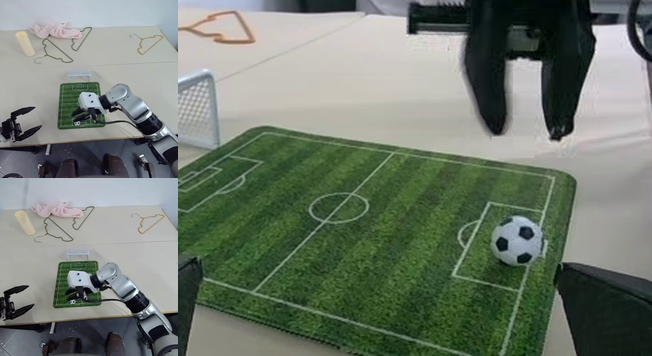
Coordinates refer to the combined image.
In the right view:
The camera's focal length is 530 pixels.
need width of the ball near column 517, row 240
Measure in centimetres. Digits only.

2.3

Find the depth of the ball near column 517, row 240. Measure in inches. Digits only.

9.1

